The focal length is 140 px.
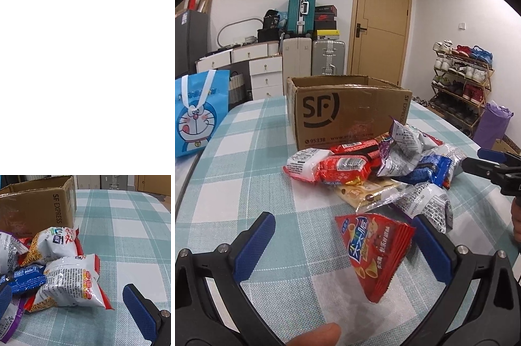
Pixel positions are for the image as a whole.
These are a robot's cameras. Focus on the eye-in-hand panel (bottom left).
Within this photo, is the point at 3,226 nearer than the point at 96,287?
No

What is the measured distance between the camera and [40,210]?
7.91 inches

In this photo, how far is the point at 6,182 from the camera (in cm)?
150.3

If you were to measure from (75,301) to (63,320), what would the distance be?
37 millimetres

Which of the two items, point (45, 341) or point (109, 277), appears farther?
point (109, 277)

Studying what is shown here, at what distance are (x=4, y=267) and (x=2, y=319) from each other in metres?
0.068

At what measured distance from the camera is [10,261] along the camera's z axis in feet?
0.500

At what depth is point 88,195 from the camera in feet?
1.483

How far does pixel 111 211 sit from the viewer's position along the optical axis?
353 mm

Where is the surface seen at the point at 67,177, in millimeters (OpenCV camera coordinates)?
(-40, -203, 285)

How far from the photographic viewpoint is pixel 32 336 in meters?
0.134

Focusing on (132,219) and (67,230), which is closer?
(67,230)

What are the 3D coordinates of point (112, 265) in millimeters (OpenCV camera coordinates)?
(43, 8, 215)

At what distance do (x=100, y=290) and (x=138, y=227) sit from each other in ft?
0.705

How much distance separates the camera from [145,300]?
0.086 meters

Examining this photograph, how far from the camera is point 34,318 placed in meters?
0.151

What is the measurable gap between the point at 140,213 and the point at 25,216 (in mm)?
300
